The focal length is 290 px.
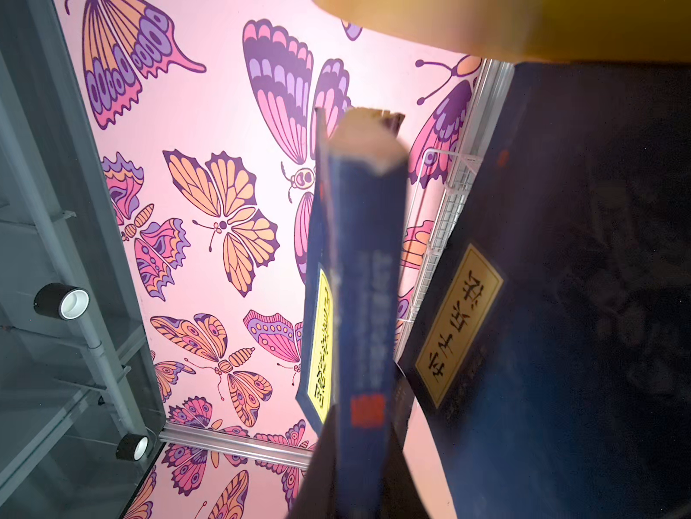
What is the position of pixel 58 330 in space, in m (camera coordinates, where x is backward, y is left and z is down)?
(-2.108, 1.993, 0.457)

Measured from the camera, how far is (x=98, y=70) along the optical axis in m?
0.394

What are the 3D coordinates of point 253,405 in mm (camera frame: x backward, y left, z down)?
(-734, 225, 335)

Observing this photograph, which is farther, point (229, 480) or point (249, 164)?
point (229, 480)

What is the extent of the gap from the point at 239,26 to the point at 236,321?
46.2 centimetres

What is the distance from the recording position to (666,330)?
67 millimetres

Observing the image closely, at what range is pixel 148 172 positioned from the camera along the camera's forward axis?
1.513 feet

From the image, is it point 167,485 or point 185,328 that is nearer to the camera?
point 185,328

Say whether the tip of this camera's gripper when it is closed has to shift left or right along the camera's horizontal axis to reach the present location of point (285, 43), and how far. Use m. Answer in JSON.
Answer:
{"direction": "left", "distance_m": 0.076}

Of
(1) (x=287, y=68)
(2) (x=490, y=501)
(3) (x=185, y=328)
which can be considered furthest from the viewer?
(3) (x=185, y=328)

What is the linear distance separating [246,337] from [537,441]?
59.5cm

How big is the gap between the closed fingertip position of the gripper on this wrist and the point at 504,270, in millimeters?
83

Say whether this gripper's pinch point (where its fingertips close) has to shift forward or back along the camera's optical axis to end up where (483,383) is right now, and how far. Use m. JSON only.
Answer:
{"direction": "forward", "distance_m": 0.036}

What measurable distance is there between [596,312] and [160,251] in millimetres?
608

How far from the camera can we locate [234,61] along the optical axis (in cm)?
36.8

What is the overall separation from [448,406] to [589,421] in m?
0.081

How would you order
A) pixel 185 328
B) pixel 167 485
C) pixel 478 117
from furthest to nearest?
pixel 167 485 → pixel 185 328 → pixel 478 117

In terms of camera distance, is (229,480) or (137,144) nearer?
(137,144)

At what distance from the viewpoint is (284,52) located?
355 millimetres

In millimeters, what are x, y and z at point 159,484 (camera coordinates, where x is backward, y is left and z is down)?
(-731, 448, 507)

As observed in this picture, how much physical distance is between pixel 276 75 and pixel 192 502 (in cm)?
87.3

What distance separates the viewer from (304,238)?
1.594 ft

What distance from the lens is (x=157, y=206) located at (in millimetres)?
491

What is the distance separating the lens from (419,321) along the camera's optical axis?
19.5cm

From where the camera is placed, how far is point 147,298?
0.599m

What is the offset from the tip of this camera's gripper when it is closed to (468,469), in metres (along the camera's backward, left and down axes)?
(-0.042, -0.055, 0.044)

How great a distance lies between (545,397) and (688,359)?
44 millimetres
